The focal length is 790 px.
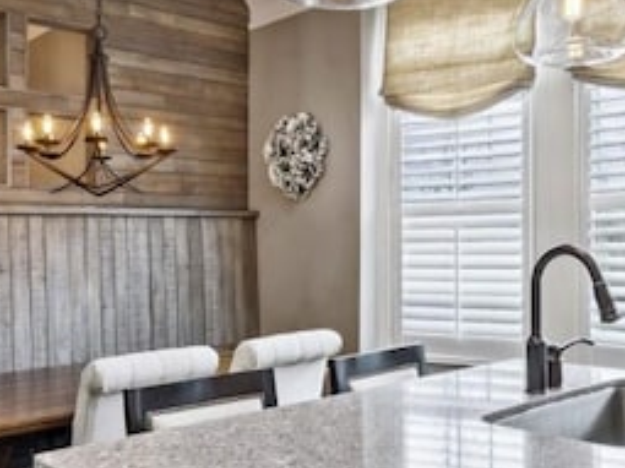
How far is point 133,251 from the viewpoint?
4544mm

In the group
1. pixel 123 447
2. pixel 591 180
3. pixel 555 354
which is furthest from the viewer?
pixel 591 180

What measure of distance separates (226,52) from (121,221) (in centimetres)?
136

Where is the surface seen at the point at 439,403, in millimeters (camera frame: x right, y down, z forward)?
(302, 402, 1864)

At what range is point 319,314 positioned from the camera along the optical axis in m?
4.80

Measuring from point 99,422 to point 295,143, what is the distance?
8.82ft

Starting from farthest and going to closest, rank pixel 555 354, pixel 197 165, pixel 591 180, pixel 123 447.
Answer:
pixel 197 165, pixel 591 180, pixel 555 354, pixel 123 447

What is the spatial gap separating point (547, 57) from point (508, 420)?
1111 mm

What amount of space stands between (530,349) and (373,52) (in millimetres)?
2891

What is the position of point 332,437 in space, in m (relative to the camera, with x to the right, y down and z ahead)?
(0.04, 0.40, 1.56)

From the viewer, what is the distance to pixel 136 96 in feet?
15.3

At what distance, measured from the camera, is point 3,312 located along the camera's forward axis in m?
3.98

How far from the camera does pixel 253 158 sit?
5.18 meters

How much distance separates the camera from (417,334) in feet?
14.5

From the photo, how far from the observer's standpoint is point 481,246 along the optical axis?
4.18 metres

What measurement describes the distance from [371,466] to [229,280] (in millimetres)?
3747

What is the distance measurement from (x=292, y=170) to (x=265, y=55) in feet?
2.68

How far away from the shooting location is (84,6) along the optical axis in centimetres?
444

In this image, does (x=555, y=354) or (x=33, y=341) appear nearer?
(x=555, y=354)

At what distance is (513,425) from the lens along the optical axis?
1.75 m

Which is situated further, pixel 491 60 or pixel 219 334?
pixel 219 334

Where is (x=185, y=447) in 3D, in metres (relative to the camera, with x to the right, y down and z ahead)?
(-0.24, 0.40, 1.48)

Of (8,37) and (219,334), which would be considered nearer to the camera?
(8,37)
